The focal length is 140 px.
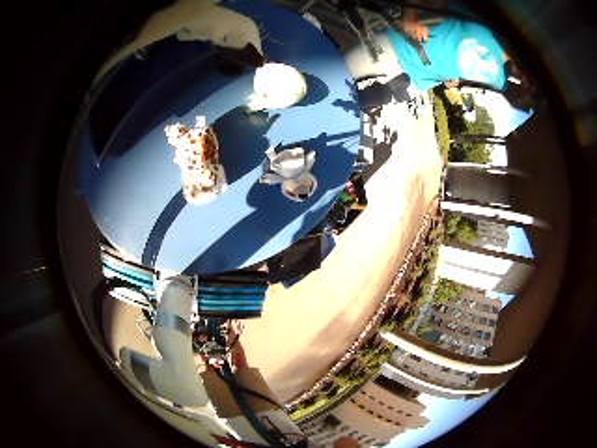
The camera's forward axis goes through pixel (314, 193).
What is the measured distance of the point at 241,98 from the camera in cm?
26.5

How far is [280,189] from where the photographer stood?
1.226 ft

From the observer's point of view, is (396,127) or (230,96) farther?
(396,127)

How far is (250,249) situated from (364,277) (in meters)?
2.559

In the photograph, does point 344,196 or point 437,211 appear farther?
point 437,211

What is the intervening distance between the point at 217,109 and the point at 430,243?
676.2 centimetres

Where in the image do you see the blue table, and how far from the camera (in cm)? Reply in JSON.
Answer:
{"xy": [280, 219], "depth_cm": 38.7}

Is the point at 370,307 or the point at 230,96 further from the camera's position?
the point at 370,307

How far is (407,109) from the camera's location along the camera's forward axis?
9.690ft

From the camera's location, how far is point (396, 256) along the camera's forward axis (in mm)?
3204

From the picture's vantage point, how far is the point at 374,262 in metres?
2.453

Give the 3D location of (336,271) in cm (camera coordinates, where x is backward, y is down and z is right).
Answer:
(-181.6, 89.0, 32.7)

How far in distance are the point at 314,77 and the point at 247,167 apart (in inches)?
15.33

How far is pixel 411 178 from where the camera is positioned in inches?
127.26

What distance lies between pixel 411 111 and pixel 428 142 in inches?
75.35

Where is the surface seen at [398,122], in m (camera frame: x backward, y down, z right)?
(-2.587, -1.929, 1.955)

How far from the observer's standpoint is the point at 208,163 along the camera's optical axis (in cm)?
20.4

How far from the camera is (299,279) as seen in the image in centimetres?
81.9
